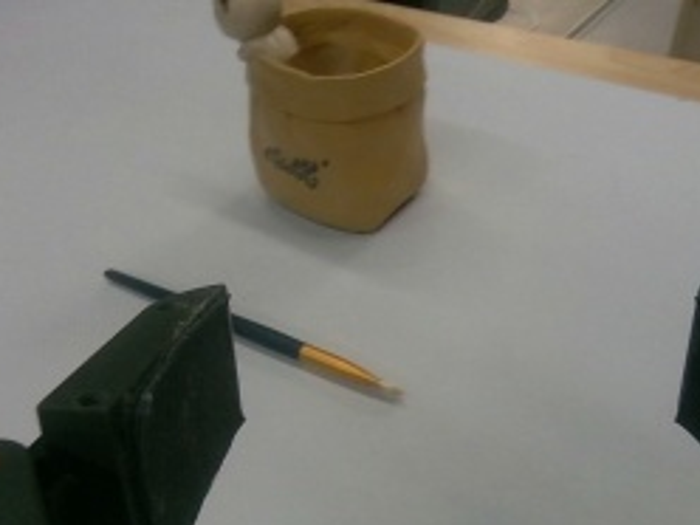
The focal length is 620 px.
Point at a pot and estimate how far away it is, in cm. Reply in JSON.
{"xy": [334, 117], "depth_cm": 24.6}
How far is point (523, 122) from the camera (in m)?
0.36
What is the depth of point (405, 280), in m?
0.27
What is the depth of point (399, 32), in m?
0.27
